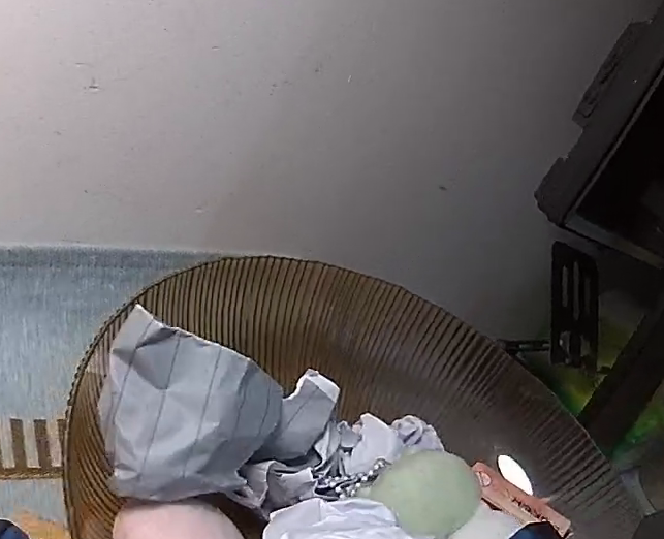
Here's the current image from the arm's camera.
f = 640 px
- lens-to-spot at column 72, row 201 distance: 28.1 cm
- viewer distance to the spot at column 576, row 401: 42.4 cm
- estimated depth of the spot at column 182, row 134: 28.6 cm
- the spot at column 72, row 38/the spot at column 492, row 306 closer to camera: the spot at column 72, row 38
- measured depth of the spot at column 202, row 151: 29.7 cm
